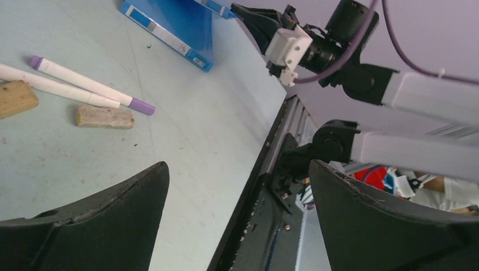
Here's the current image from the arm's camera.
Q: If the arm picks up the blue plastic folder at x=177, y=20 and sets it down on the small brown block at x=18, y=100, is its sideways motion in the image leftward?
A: yes
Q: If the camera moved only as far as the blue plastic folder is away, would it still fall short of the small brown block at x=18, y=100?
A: no
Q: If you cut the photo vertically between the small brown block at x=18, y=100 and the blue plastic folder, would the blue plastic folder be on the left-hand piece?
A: no
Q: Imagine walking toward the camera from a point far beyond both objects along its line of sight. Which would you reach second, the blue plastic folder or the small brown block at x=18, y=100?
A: the small brown block
